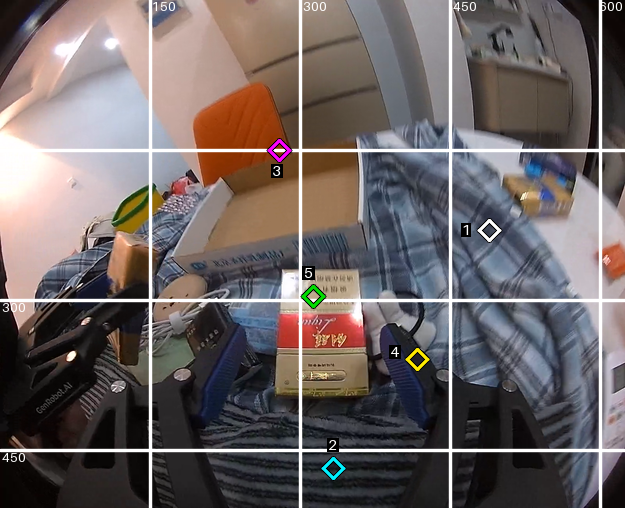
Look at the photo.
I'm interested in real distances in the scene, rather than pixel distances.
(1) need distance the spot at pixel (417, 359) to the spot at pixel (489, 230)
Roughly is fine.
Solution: 147 mm
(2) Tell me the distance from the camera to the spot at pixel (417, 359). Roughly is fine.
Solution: 79 mm
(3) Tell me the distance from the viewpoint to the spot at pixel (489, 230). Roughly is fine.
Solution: 158 mm
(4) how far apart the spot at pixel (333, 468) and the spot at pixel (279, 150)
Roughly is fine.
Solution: 659 mm
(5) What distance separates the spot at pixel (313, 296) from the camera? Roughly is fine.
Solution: 162 mm
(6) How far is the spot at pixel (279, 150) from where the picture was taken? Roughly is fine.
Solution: 594 mm
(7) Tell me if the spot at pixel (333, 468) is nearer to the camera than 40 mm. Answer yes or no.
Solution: no
